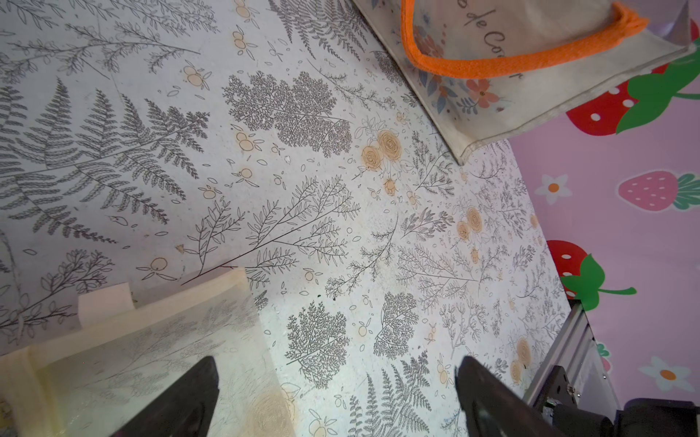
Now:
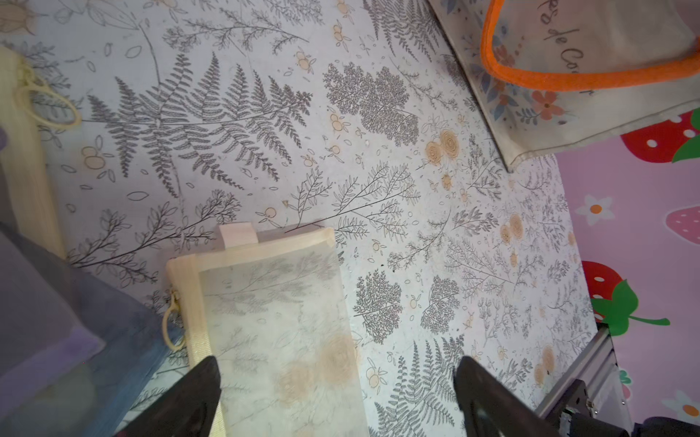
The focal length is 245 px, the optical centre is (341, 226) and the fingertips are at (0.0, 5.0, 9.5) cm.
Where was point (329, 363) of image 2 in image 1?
[257, 431]
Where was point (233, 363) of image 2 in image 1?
out of view
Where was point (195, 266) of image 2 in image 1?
[31, 363]
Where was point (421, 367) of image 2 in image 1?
[379, 402]
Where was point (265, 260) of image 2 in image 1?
[156, 325]
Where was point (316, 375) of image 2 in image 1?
out of view
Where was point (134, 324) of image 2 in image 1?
out of view
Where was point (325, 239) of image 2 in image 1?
[234, 284]
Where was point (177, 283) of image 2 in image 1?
[3, 392]
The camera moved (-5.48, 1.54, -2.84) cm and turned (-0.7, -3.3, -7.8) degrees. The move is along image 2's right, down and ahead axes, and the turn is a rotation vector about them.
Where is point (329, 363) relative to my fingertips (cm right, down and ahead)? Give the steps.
Same point in image 1: (257, 431)
Lens distortion: small
Corrected for the turn = (257, 431) rotated by (0.7, 3.3, 7.8) degrees = (247, 410)
Shift in x = 247 - 329 = -82 px
Pixels from centre = 247 - 341 = -94 px
Depth = (focal length · move right - pixels from centre · move ahead) / shift = (245 · (-5.48) - (-94) · (-2.84)) / (-82) = (-1342.6 - 266.96) / (-82) = -1609.56 / (-82) = 19.6 cm
Right of the camera ≈ -1.0 cm
Down from the camera ≈ 10.3 cm
From the fingertips = (right, down, depth) - fingertips = (-1.0, 10.3, 19.6) - (0.0, 5.0, 9.5) = (-1.0, 5.3, 10.1) cm
Would closing now pinch that exact spot? no
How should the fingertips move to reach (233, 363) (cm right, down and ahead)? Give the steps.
Same point in image 1: out of view, so can't triangulate
Depth ≈ 16.7 cm
Right of the camera ≈ -7.4 cm
Down from the camera ≈ 8.8 cm
From the fingertips = (right, down, depth) - fingertips = (-7.4, 8.8, 16.7) - (0.0, 5.0, 9.5) = (-7.4, 3.8, 7.2) cm
Would closing now pinch that exact spot? no
